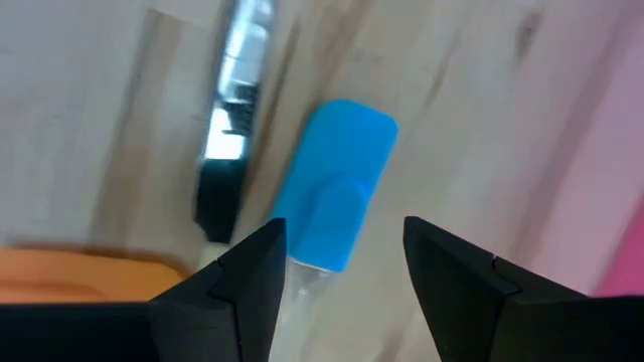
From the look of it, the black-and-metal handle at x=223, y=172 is 11.2 cm from the camera.
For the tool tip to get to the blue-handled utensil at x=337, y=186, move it 0.4 cm left, 1.2 cm up and 1.3 cm forward.
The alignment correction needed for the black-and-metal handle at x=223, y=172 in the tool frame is 4.4 cm left and 1.8 cm up.
